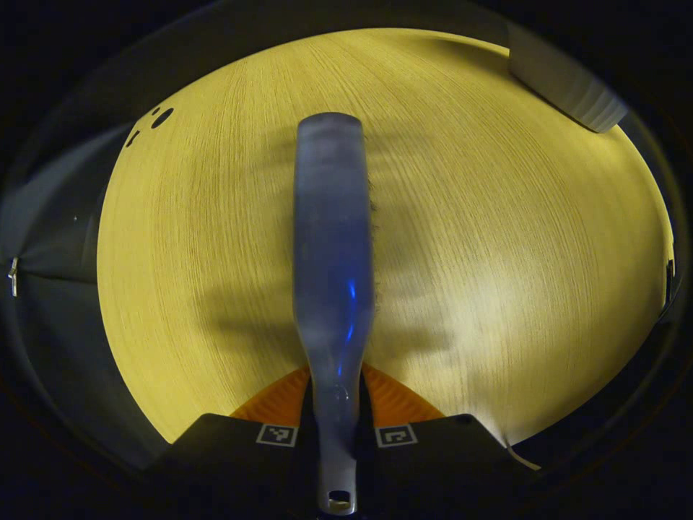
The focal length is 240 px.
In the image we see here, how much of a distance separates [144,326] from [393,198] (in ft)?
0.829

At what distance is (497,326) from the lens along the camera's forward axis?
12.7cm

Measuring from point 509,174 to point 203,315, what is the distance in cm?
25.6

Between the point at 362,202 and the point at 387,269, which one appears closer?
the point at 362,202

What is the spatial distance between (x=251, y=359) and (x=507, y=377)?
0.642 ft

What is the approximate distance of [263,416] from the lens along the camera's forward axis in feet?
0.220

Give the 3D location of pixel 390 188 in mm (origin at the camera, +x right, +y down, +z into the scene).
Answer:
(27, -50, 135)

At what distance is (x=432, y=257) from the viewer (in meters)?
0.132

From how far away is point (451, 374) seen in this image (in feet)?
0.423

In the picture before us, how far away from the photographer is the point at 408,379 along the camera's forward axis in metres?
0.131

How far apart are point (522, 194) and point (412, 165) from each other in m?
0.088

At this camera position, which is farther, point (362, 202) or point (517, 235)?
point (517, 235)

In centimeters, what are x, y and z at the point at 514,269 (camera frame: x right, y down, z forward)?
(11.4, 0.6, 12.7)

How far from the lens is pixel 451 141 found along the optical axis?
131 mm

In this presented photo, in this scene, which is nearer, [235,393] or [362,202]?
[362,202]

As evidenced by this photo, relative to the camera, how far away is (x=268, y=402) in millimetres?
78

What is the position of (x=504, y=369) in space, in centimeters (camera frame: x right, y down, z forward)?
(12.1, 9.2, 12.5)

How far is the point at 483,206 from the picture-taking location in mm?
130

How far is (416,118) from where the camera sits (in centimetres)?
13.4

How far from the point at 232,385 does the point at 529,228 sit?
0.859ft

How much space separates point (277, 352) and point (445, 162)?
0.599ft
